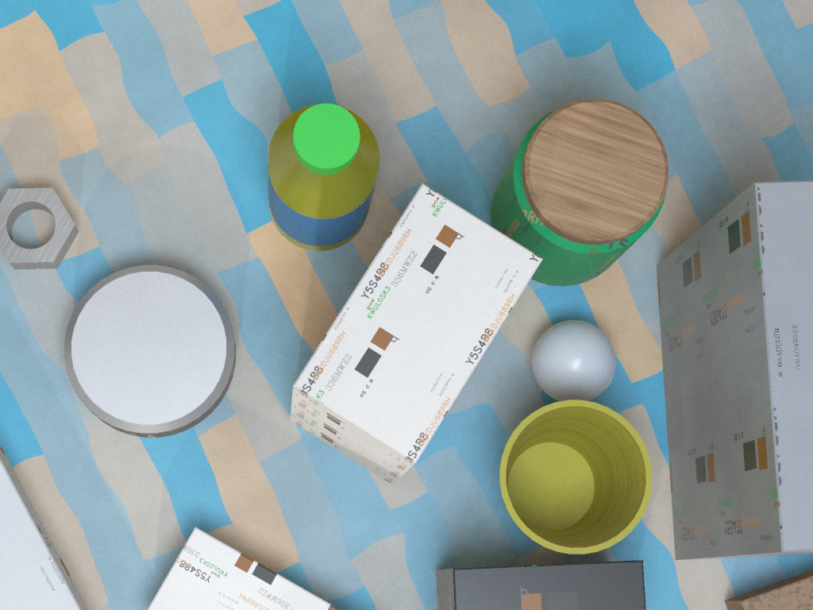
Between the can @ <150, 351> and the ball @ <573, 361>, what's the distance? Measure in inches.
8.3
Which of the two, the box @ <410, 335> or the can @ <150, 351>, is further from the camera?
can
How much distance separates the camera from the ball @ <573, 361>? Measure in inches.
37.8
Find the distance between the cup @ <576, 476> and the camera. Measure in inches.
39.0
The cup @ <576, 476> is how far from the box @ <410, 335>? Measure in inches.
7.9
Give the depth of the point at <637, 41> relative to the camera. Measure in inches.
40.6
